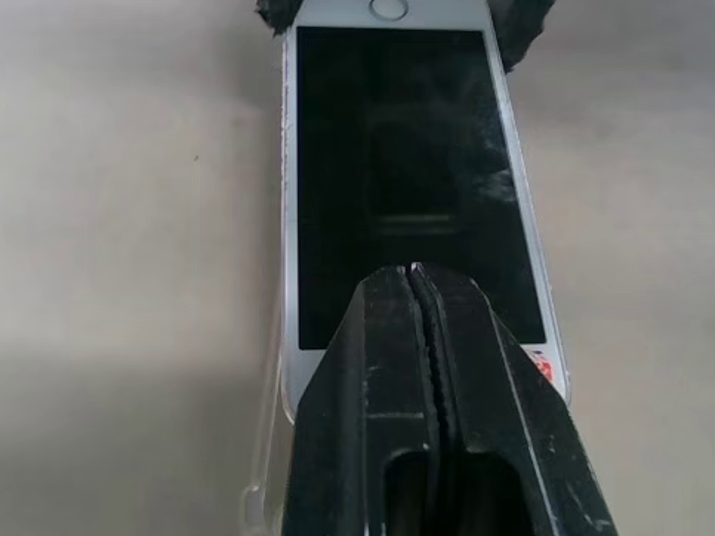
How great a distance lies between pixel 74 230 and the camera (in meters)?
0.138

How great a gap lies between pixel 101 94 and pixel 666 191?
0.160 metres

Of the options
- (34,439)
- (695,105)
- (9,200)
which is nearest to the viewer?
(34,439)

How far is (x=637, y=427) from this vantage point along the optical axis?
0.120m

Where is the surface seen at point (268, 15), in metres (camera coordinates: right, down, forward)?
(-0.022, -0.062, 0.142)

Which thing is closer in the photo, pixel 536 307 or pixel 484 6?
pixel 536 307

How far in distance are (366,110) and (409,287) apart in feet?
0.205

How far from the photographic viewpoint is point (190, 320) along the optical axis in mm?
127

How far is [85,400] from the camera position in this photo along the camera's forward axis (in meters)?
0.115

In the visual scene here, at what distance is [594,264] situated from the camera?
0.144m

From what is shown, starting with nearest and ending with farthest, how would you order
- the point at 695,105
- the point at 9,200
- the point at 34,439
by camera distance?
the point at 34,439
the point at 9,200
the point at 695,105

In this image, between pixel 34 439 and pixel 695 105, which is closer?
pixel 34 439

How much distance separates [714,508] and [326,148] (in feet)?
0.350

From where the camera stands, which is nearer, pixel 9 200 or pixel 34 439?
pixel 34 439

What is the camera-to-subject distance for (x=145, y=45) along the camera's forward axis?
176mm

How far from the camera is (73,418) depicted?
0.372ft

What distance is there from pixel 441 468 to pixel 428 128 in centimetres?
9.1

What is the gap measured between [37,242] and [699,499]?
5.98 inches

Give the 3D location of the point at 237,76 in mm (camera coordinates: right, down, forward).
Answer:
(-36, -57, 173)

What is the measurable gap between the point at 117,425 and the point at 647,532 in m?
0.103

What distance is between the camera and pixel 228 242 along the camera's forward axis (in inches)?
5.53

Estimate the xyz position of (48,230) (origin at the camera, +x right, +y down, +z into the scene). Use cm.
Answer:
(-7.4, -0.9, 13.8)

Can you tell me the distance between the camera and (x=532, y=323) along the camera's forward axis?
0.367ft
